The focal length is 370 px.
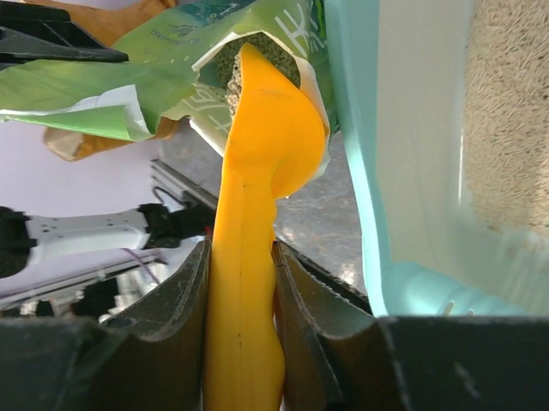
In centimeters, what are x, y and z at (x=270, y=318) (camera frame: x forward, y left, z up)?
(10.6, 0.1, -3.3)

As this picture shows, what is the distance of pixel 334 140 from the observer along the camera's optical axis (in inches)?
17.78

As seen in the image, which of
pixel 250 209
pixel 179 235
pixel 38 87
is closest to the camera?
pixel 250 209

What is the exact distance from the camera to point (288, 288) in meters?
0.097

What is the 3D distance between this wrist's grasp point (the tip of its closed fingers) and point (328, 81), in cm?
13.8

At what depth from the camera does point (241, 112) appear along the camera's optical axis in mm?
163

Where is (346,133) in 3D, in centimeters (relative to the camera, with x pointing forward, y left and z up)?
(24.8, -4.7, 4.8)

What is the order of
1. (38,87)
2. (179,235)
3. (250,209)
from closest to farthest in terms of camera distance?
(250,209) < (38,87) < (179,235)

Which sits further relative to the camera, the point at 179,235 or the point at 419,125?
the point at 179,235

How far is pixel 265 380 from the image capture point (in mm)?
92

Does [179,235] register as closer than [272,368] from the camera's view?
No

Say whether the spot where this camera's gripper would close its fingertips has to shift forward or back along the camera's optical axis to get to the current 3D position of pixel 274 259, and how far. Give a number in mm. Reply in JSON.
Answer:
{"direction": "back", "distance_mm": 27}

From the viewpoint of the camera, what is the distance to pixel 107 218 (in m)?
0.638

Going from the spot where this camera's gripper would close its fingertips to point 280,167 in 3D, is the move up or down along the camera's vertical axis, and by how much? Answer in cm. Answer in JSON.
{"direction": "up", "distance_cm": 3.4}

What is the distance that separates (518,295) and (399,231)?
11.8cm

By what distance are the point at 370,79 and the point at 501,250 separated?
0.188 meters

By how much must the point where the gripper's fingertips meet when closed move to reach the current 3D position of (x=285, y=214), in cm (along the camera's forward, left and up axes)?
(41.3, -2.8, 0.4)

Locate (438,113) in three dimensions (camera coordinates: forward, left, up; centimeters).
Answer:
(32.3, -13.9, 7.8)

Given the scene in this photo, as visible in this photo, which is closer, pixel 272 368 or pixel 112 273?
pixel 272 368

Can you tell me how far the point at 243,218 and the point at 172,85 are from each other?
4.82 inches

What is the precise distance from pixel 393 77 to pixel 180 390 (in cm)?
28.1

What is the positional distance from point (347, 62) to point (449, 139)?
155mm

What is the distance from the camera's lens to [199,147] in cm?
74.8

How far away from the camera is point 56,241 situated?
0.554m

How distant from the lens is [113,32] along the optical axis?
0.589m

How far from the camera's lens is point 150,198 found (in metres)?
1.039

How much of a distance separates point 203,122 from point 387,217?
0.160 m
